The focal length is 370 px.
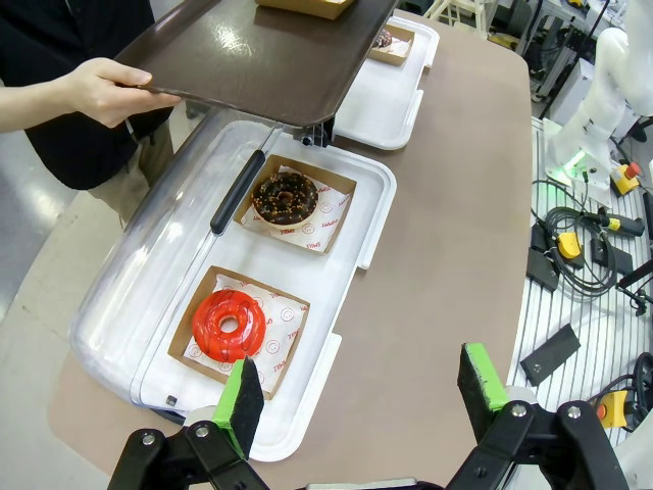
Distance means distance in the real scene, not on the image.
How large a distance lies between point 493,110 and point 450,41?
0.27 meters

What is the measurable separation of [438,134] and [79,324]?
2.320 ft

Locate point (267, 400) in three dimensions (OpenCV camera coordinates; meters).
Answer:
(-0.061, 0.178, 0.421)

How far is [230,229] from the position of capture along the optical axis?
515 mm

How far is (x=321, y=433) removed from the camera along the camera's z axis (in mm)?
422

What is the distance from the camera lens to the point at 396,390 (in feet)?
1.53

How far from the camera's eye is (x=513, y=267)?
0.59m

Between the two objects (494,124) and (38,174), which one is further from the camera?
(38,174)

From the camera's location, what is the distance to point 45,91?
321 mm

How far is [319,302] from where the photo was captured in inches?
19.41

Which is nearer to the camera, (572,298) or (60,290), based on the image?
(572,298)

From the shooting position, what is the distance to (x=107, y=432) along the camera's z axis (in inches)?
15.05

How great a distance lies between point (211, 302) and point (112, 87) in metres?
0.28

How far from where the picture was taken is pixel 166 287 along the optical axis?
46.1 centimetres

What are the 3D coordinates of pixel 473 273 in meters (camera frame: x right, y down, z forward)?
(0.256, 0.033, 0.574)

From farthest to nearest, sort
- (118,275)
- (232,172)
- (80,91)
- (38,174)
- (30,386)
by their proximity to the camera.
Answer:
(38,174)
(30,386)
(232,172)
(118,275)
(80,91)

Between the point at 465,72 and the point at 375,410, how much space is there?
0.81m

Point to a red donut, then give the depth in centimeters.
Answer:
[227, 325], 44.4 centimeters
